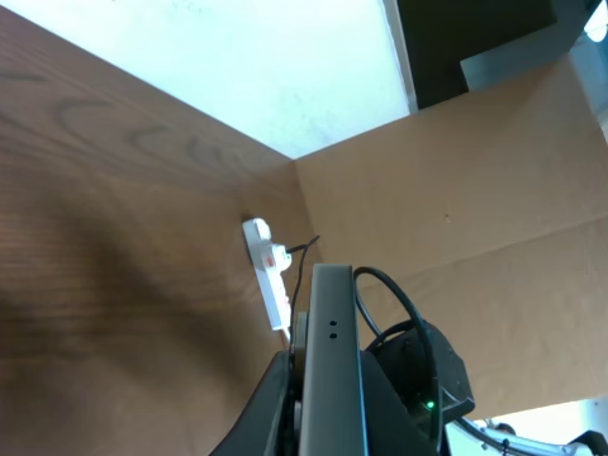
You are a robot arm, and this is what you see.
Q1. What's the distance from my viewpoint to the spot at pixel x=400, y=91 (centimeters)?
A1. 93.7 cm from the camera.

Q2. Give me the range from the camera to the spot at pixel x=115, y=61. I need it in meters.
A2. The camera is 0.569 m from the spot at pixel x=115, y=61.

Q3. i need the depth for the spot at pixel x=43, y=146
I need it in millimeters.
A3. I'd estimate 423 mm.

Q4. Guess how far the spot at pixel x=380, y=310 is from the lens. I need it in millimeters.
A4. I'd say 1093 mm.

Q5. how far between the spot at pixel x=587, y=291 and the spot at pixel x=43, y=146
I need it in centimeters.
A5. ~107.0 cm

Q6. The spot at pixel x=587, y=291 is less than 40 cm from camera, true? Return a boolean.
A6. False

